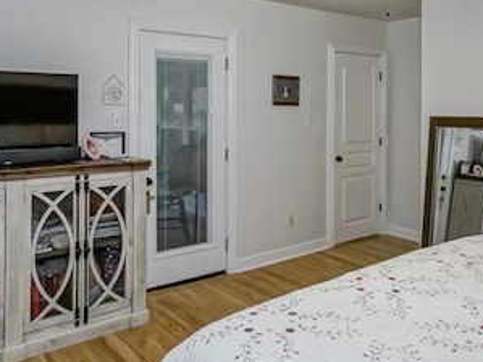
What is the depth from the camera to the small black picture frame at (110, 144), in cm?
337.1
